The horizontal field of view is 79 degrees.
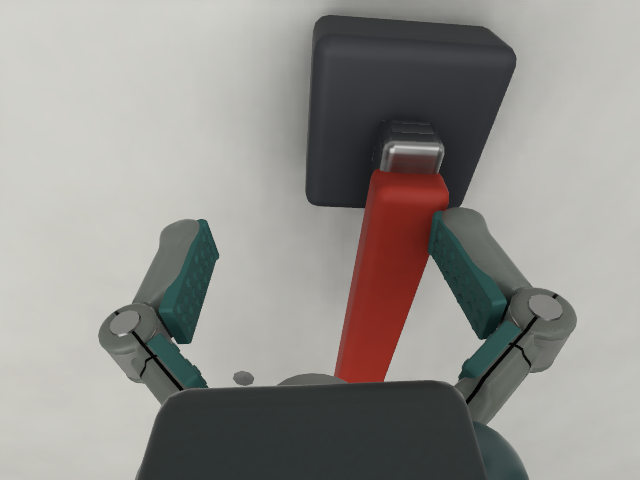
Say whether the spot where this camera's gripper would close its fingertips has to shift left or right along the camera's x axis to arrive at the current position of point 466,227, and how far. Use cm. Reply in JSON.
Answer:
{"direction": "right", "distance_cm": 3.6}

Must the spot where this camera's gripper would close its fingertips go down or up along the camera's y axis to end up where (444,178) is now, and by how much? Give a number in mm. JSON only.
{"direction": "up", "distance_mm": 18}

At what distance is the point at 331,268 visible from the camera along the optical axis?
8.31 inches

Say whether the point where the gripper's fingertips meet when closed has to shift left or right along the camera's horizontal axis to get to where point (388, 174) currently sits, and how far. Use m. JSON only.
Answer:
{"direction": "right", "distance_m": 0.018}

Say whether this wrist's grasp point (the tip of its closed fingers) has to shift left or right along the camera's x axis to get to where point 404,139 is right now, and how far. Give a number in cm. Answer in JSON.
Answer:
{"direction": "right", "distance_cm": 2.2}

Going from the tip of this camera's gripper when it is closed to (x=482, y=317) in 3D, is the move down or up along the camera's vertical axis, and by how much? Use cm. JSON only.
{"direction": "down", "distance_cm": 2.2}

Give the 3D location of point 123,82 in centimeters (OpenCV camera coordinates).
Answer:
(-7.2, -5.7, 14.2)

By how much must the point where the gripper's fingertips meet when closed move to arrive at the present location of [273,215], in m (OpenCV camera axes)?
(-0.024, -0.008, 0.065)

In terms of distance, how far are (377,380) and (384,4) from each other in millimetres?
149

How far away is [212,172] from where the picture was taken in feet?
0.554

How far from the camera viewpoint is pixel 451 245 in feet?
0.336

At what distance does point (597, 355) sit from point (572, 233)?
0.135 metres

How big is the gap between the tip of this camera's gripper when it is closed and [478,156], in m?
0.059

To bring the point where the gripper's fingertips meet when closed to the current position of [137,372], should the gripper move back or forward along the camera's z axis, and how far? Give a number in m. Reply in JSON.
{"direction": "back", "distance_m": 0.035}

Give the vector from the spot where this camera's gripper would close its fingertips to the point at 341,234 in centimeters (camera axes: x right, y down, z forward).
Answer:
(0.9, 0.1, 7.4)

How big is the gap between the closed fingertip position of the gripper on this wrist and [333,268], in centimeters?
9.3

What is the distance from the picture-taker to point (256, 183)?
0.173 m

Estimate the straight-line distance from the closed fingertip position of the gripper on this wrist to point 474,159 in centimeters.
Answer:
5.7

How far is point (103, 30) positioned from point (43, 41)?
2.2cm

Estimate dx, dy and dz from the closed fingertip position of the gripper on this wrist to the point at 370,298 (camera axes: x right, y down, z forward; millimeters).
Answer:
(16, 24, 17)
